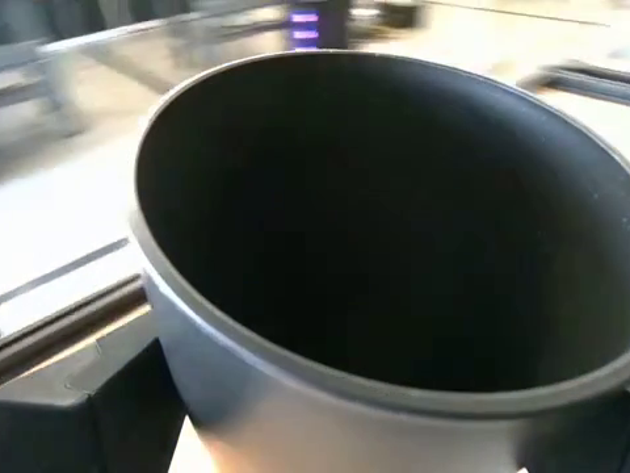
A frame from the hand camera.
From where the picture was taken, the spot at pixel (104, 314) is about 12.2 in away.
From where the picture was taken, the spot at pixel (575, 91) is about 24.1 in away.
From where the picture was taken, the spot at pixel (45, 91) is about 99.6 in away.
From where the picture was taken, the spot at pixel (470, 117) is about 4.0 in away.
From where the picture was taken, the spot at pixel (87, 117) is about 115.7 in away.
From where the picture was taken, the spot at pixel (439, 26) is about 144.1 in away.
